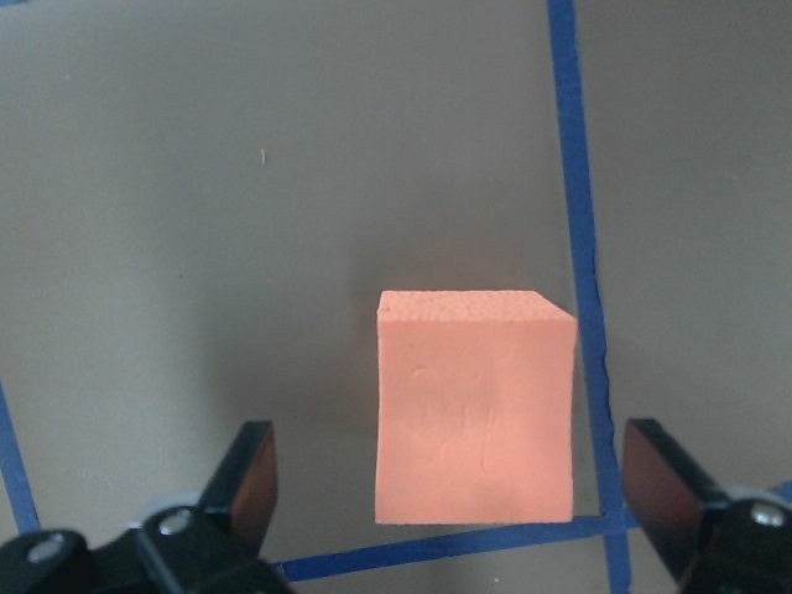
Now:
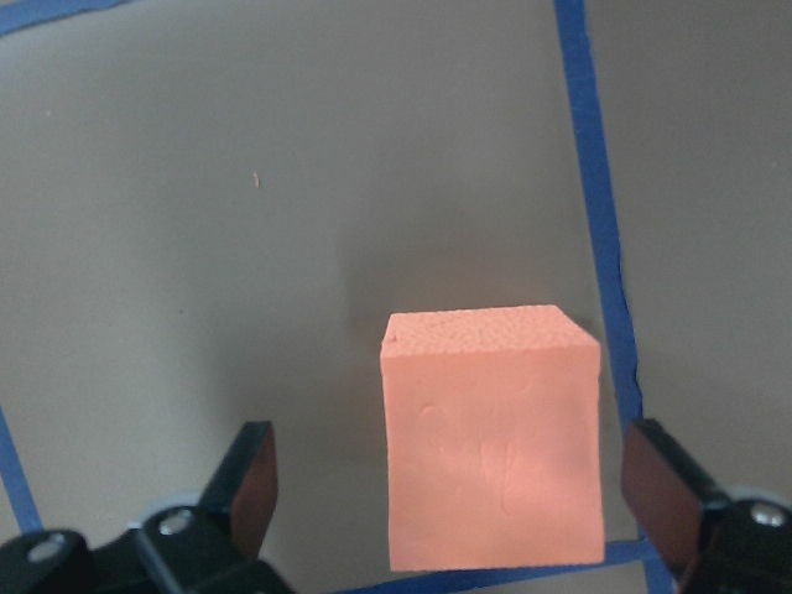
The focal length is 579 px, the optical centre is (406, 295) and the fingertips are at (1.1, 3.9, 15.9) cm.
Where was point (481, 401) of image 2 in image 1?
[467, 366]
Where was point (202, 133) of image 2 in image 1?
[212, 109]
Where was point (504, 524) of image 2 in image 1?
[482, 482]
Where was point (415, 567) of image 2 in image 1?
[398, 521]
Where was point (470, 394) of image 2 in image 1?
[458, 359]
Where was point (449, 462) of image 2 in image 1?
[435, 422]
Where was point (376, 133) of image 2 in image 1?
[377, 121]
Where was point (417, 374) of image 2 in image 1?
[410, 338]
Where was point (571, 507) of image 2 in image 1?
[544, 469]
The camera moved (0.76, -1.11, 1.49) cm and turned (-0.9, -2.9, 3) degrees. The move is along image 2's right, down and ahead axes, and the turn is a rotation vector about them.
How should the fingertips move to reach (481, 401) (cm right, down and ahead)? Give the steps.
Same point in image 1: (467, 366)
Lens distortion: small
Without the rotation = (467, 366) rotated by (0.9, 2.9, -3) degrees = (500, 353)
Shift in y = 353 − 401 = -48 px
Pixels from centre = 353 − 295 = 58 px
Depth = (focal length × move down − pixels from centre × move ahead) / shift = (579 × (-1.11) − 58 × 1.49) / (-48) = (-642.69 − 86.42) / (-48) = -729.11 / (-48) = 15.2 cm
Right of the camera = (x − centre x) × depth / focal length = (481 − 406) × 15.2 / 579 = 2.0 cm
Down from the camera = (y − centre y) × depth / focal length = (401 − 295) × 15.2 / 579 = 2.8 cm
From the fingertips = (right, down, depth) − fingertips = (2.0, 2.8, 15.2) − (1.1, 3.9, 15.9) = (0.9, -1.1, -0.7) cm
Is that point where the fingertips would close? maybe
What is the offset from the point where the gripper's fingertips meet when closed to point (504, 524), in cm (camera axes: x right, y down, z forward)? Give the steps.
Same point in image 1: (482, 482)
Lens distortion: small
Without the rotation = (482, 482) rotated by (0.9, 2.9, -3) degrees = (521, 469)
Shift in y = 469 − 524 = -55 px
Pixels from centre = 469 − 295 = 174 px
Depth = (focal length × move down − pixels from centre × move ahead) / shift = (579 × (-1.11) − 174 × 1.49) / (-55) = (-642.69 − 259.26) / (-55) = -901.95 / (-55) = 16.4 cm
Right of the camera = (x − centre x) × depth / focal length = (504 − 406) × 16.4 / 579 = 2.8 cm
Down from the camera = (y − centre y) × depth / focal length = (524 − 295) × 16.4 / 579 = 6.5 cm
From the fingertips = (right, down, depth) − fingertips = (2.8, 6.5, 16.4) − (1.1, 3.9, 15.9) = (1.7, 2.6, 0.5) cm
Is that point where the fingertips would close? no
